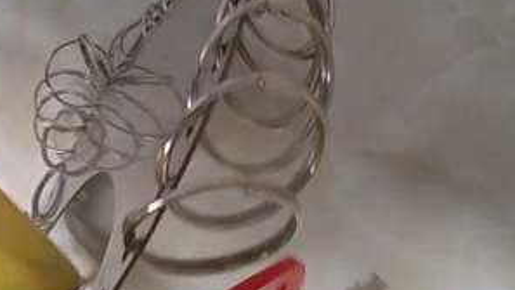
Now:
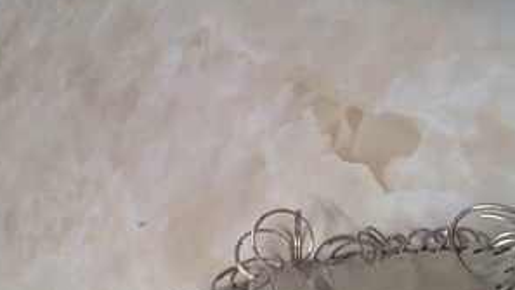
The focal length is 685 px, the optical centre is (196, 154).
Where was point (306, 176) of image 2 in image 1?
out of view
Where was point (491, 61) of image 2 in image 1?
out of view
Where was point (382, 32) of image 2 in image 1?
out of view
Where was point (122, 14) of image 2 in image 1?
out of view
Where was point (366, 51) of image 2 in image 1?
out of view
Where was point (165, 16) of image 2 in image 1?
out of view
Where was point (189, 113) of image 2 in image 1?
out of view
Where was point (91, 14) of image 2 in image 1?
out of view
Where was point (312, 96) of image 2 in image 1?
out of view
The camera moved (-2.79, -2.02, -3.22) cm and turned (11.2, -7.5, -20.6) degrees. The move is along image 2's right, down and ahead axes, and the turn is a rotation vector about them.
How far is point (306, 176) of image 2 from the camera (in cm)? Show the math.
In image 1: out of view, so can't triangulate
Depth ≈ 27.6 cm
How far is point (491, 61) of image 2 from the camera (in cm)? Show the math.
In image 1: out of view, so can't triangulate
Depth ≈ 24.0 cm
